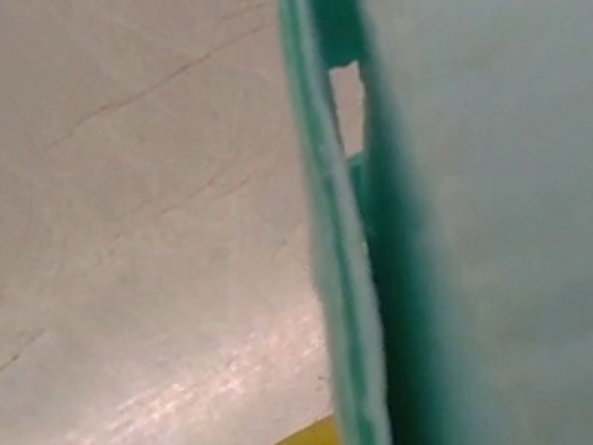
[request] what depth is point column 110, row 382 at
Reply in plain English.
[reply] The depth is 23.8 cm.
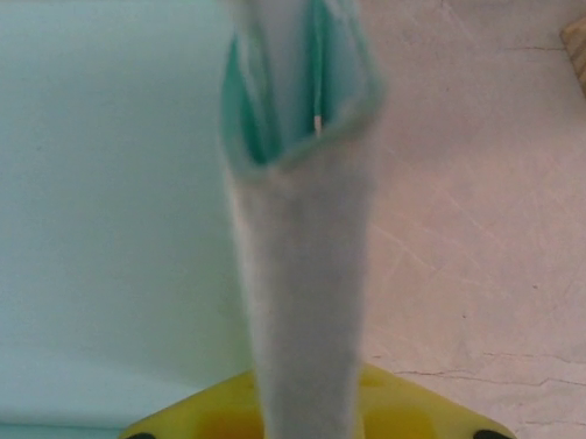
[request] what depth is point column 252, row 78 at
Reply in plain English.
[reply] The depth is 9.5 cm.
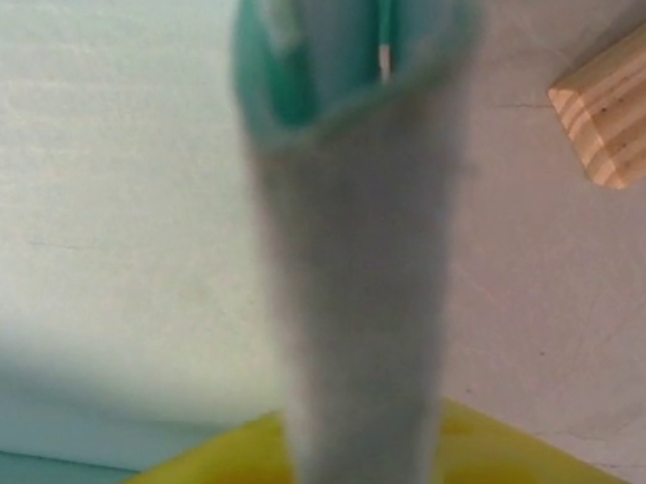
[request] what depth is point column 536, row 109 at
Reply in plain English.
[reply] The depth is 16.2 cm.
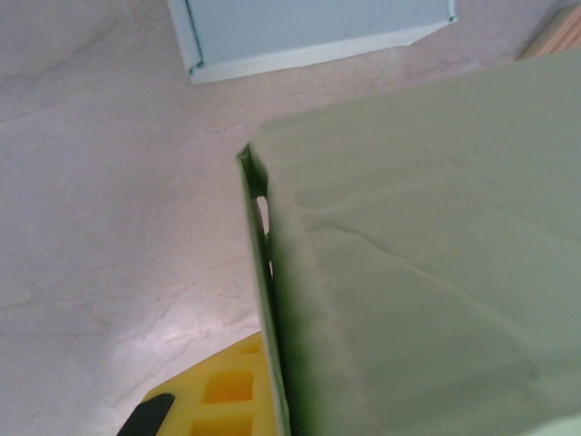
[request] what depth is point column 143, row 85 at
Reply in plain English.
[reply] The depth is 19.6 cm.
